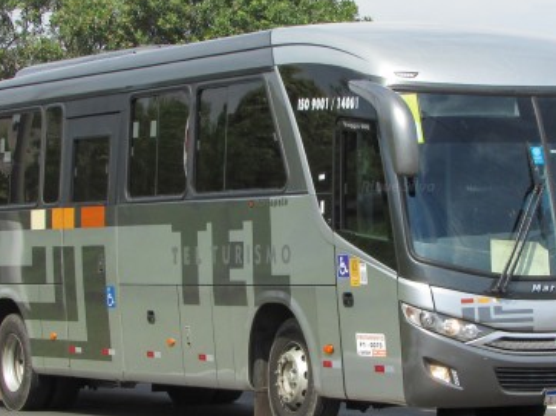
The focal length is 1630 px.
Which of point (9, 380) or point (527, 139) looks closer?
point (527, 139)

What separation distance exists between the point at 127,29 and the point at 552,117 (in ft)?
129

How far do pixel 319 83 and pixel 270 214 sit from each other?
135 centimetres

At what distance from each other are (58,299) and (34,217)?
3.36ft

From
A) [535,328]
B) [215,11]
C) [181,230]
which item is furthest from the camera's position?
[215,11]

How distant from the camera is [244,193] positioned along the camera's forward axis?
15030 mm

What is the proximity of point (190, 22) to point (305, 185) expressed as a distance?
128 ft

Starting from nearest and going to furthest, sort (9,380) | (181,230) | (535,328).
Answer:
(535,328), (181,230), (9,380)

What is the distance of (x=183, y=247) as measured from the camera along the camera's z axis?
16.0m

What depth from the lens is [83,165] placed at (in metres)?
17.7

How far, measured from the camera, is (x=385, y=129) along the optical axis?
12.8 meters

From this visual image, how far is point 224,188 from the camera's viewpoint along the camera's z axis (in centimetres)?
1532

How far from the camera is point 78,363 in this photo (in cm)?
1782

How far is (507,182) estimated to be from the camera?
42.8 feet

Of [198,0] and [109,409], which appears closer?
[109,409]

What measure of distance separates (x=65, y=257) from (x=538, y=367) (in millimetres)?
6806

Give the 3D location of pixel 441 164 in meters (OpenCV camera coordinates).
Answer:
(1.31, -0.35, 13.02)

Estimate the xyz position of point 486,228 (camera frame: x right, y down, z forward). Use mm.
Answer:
(1654, 164, 12901)

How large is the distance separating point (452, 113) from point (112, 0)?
40224 millimetres

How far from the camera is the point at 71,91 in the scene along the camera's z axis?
18.0 metres

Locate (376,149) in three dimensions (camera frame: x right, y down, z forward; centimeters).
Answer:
(80, -48, 1321)

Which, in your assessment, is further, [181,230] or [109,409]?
[109,409]

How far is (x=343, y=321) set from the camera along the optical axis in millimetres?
13677
